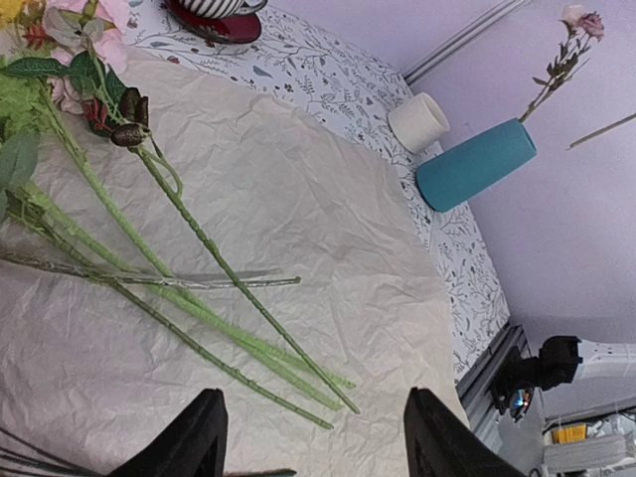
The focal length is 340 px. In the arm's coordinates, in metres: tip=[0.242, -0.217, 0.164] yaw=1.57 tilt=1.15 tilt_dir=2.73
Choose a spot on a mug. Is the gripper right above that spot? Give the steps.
Mug: pixel (217, 14)
Going straight down, the gripper lands at: (167, 401)
Error right in the image ≈ -0.060 m, after correcting for the viewing angle (in raw pixels, the point is right of the landing spot)
Error up in the image ≈ 0.419 m
Image right, in the arm's axes = (cos(yaw), sin(yaw)) = (cos(1.57), sin(1.57)) = (0.001, 1.000)
Image up, in the arm's axes = (-sin(yaw), cos(yaw)) = (-1.000, 0.001)
Move = error right × image right + error up × image up = -0.060 × (0.001, 1.000) + 0.419 × (-1.000, 0.001) = (-0.419, -0.060) m
New position = tip + move = (0.242, -0.217) + (-0.419, -0.060) = (-0.177, -0.277) m
Distance to move = √((-0.419)² + (-0.060)²) = 0.423 m
Lined up (within 0.02 m)? 0.423 ≥ 0.02, so no
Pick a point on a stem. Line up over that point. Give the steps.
Stem: pixel (140, 151)
Going straight down, the gripper lands at: (167, 401)
Error right in the image ≈ -0.064 m
Error up in the image ≈ 0.162 m
Image right, in the arm's axes = (cos(yaw), sin(yaw)) = (cos(1.57), sin(1.57)) = (0.001, 1.000)
Image up, in the arm's axes = (-sin(yaw), cos(yaw)) = (-1.000, 0.001)
Move = error right × image right + error up × image up = -0.064 × (0.001, 1.000) + 0.162 × (-1.000, 0.001) = (-0.162, -0.064) m
New position = tip + move = (0.242, -0.217) + (-0.162, -0.064) = (0.080, -0.281) m
Distance to move = √((-0.162)² + (-0.064)²) = 0.174 m
Already lined up (within 0.02 m)? 0.174 ≥ 0.02, so no
